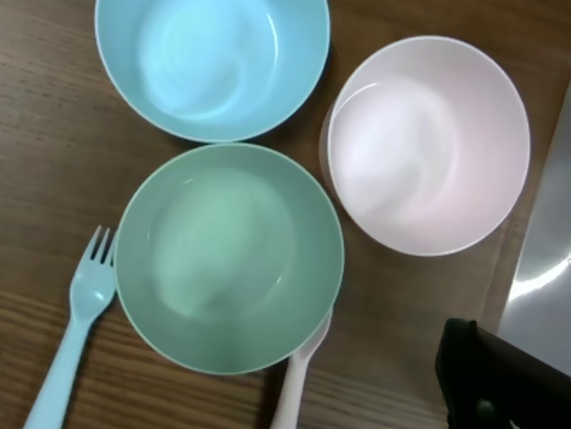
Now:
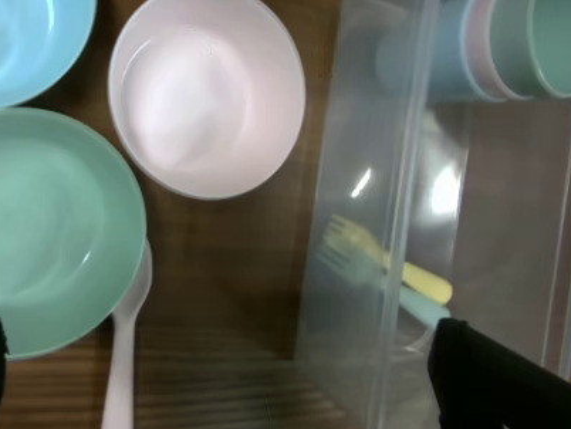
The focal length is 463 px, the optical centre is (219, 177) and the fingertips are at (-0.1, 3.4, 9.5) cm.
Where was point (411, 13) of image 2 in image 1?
out of view
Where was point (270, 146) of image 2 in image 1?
[479, 208]
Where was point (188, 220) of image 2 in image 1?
[373, 270]
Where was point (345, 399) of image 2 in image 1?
out of view
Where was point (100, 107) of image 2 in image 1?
[307, 148]
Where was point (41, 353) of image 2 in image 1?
[229, 374]
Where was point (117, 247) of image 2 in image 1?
[310, 283]
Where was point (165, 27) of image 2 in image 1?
[383, 78]
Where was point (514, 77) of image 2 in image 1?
out of view
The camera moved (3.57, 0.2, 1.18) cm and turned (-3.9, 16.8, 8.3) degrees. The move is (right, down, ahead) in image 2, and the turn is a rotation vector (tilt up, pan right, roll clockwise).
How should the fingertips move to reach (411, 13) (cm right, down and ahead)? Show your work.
In image 1: out of view, so can't triangulate
Depth by eye ≈ 26.5 cm
Right of the camera ≈ 11.1 cm
Down from the camera ≈ -9.5 cm
From the fingertips = (right, down, depth) - fingertips = (11.1, -9.5, 26.5) - (-0.1, 3.4, 9.5) = (11.2, -12.9, 17.0) cm
Between the fingers? no
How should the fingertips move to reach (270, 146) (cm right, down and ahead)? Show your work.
In image 1: (479, 208)
Lens distortion: small
With the camera's turn undone = (479, 208) rotated by (3.9, -16.8, -8.3) degrees = (322, 150)
Shift in x = 322 - 270 = 52 px
Pixels from centre = 322 - 219 = 103 px
Depth = (focal length × move right - pixels from centre × move ahead) / shift = (463 × 3.57 - 103 × 1.18) / 52 = (1652.91 - 121.54) / 52 = 1531.37 / 52 = 29.4 cm
Right of the camera = (x - centre x) × depth / focal length = (270 - 219) × 29.4 / 463 = 3.2 cm
Down from the camera = (y - centre y) × depth / focal length = (146 - 177) × 29.4 / 463 = -2.0 cm
From the fingertips = (right, down, depth) - fingertips = (3.2, -2.0, 29.4) - (-0.1, 3.4, 9.5) = (3.3, -5.4, 19.9) cm
Between the fingers? no
